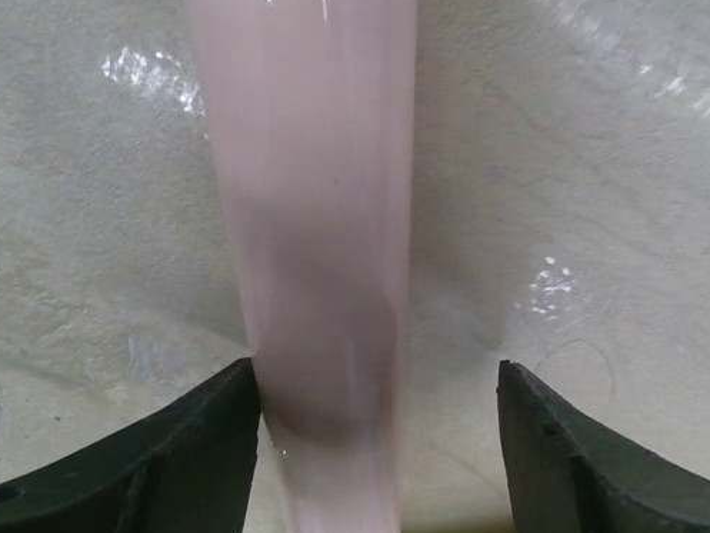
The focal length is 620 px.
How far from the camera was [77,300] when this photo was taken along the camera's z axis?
6.15 inches

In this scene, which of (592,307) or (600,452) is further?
(592,307)

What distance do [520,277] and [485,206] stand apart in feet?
0.069

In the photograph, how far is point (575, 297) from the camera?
14.5 cm

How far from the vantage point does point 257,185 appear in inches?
3.91

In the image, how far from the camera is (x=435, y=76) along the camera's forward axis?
0.398 feet

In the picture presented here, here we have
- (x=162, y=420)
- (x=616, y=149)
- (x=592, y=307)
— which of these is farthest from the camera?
(x=592, y=307)

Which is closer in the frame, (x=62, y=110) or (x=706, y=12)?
(x=706, y=12)

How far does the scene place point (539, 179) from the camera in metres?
0.131

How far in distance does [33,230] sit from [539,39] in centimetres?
11.9

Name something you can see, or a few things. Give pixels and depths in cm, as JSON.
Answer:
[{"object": "pale pink microphone", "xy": [319, 210], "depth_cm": 10.0}]

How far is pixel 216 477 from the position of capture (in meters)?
0.111

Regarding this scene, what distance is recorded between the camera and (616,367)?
0.511ft

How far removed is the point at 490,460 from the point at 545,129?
9.9 centimetres

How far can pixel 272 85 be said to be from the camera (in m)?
0.090

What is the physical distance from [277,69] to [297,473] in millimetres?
91

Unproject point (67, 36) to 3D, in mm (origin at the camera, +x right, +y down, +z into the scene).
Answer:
(-55, -44, 124)

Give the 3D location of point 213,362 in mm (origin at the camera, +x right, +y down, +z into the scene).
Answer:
(-36, 25, 163)
